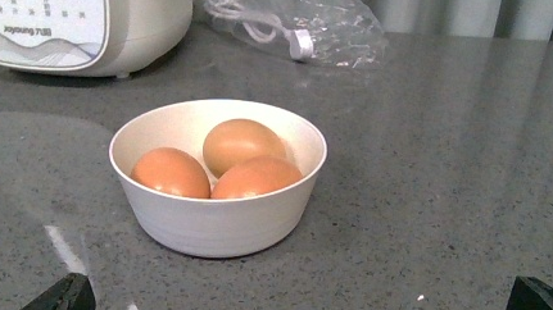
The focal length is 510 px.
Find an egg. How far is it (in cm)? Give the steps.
Position in the image: (167, 169)
Endpoints: (138, 160), (210, 184)
Size in the image = sqrt((210 - 138)^2 + (184 - 160)^2) = 76 px
Actual size ≈ 4.2 cm
Distance = focal length * actual size / size in the image = 510 * 4.2 / 76 = 28.2 cm
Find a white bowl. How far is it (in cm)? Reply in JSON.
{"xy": [202, 227], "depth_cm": 25.1}
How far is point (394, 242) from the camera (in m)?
0.288
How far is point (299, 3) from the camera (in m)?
0.601
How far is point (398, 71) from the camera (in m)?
0.555
